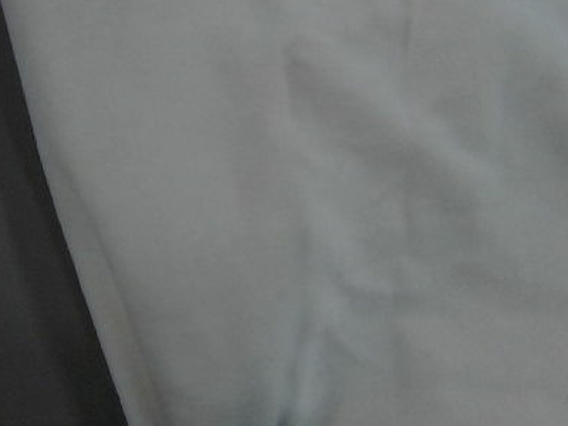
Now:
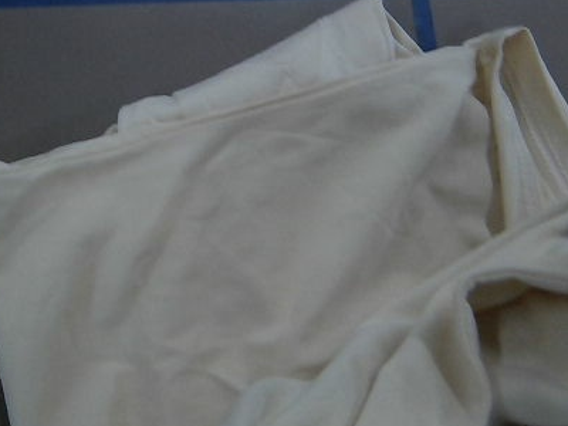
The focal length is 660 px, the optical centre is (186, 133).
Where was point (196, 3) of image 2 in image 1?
out of view
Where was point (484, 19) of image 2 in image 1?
out of view
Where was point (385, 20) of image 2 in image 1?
out of view
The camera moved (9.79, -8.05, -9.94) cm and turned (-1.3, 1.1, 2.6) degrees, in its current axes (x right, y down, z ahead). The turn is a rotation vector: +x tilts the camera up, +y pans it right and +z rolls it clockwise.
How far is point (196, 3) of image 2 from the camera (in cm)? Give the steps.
In image 1: out of view, so can't triangulate
Depth ≈ 31.4 cm
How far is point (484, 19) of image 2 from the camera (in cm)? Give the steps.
In image 1: out of view, so can't triangulate
Depth ≈ 34.0 cm
